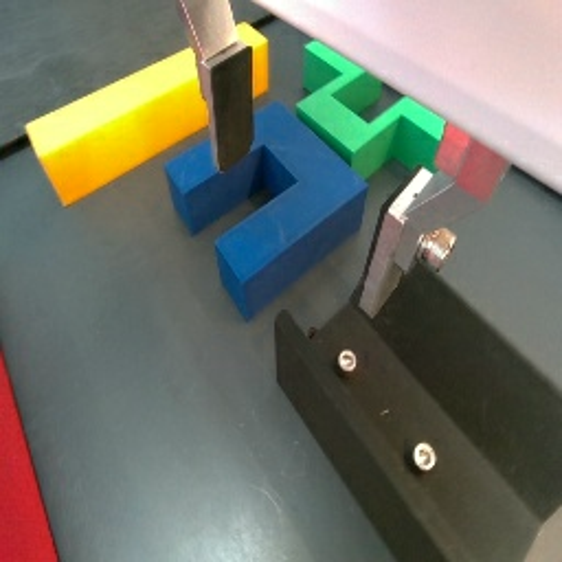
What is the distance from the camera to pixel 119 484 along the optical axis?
170 millimetres

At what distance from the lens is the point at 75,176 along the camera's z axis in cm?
25.8

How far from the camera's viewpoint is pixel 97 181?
0.888 ft

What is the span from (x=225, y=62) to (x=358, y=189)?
4.28 inches

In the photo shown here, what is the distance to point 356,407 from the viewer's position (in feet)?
0.44

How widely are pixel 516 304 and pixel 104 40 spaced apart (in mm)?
376

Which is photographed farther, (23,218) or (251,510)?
(23,218)

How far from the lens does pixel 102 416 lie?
0.19 metres

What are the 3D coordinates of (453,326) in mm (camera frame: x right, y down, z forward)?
(91, 16, 173)

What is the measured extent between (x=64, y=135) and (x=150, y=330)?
0.431ft

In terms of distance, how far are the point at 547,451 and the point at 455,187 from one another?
0.12m

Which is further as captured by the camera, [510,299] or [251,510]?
[510,299]

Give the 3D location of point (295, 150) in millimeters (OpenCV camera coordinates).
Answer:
(15, -70, 241)

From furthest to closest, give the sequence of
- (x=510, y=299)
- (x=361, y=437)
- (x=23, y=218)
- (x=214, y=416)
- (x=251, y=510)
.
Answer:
(x=23, y=218), (x=510, y=299), (x=214, y=416), (x=251, y=510), (x=361, y=437)

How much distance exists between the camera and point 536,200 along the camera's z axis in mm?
256

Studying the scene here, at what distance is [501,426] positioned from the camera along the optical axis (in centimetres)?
16.1

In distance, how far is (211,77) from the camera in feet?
0.48

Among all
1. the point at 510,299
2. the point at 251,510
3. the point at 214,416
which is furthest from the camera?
the point at 510,299

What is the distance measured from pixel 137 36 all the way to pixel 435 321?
1.086 ft

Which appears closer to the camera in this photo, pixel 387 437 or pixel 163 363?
pixel 387 437

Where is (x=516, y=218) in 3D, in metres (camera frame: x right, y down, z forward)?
(0.177, -0.036, 0.248)

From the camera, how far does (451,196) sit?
0.10 m

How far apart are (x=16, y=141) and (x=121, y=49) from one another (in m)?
0.11
